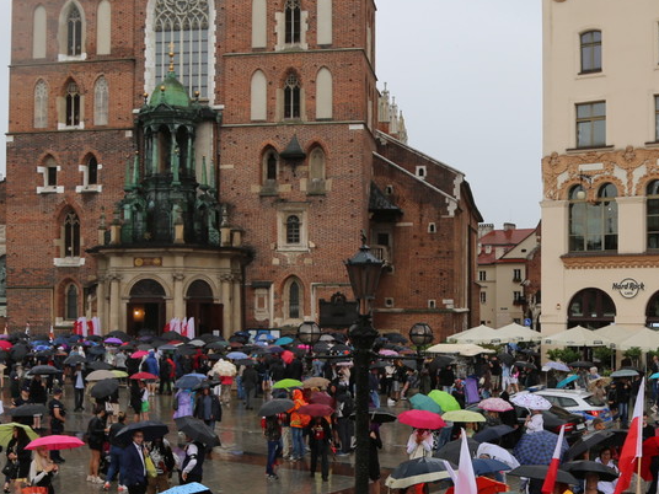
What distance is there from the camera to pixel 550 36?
38771 mm

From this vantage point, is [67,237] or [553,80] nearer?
[553,80]

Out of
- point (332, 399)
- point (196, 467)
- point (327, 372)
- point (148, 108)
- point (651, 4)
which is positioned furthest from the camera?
point (148, 108)

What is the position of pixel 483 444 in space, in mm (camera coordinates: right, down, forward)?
(1920, 2466, 12472)

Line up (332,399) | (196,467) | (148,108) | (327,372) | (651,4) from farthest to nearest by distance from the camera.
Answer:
(148,108), (651,4), (327,372), (332,399), (196,467)

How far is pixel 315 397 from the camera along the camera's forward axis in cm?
1918

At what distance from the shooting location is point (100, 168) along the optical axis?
5170cm

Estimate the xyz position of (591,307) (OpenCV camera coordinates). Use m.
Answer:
(9.76, 2.29, 37.71)

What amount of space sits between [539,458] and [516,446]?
125 cm

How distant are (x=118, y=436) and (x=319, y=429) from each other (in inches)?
221

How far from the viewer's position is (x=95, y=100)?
52282 millimetres

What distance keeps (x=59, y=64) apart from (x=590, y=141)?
93.4 ft

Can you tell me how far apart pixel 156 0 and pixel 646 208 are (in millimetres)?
28362

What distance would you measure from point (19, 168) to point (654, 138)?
31.9m

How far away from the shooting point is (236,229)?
4997 cm

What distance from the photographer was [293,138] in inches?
1979

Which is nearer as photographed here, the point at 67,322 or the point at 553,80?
the point at 553,80

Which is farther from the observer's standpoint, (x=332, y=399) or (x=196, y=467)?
(x=332, y=399)

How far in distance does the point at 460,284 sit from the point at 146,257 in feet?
52.8

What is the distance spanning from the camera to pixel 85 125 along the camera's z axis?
5206cm

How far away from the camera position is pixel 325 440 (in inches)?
731

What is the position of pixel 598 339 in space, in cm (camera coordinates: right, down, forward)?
(778, 271, 2932)

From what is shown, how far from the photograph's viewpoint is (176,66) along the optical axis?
52706 mm
